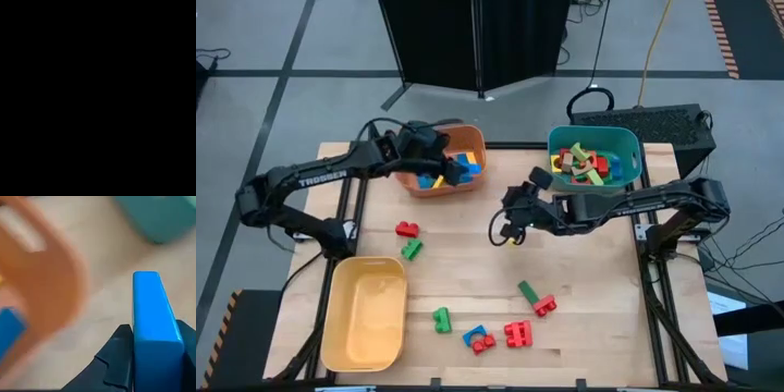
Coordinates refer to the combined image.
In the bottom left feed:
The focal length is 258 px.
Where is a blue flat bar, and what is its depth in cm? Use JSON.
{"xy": [155, 320], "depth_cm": 8.8}
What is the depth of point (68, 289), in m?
0.215
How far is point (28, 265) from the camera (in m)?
0.249
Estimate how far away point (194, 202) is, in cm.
32.7
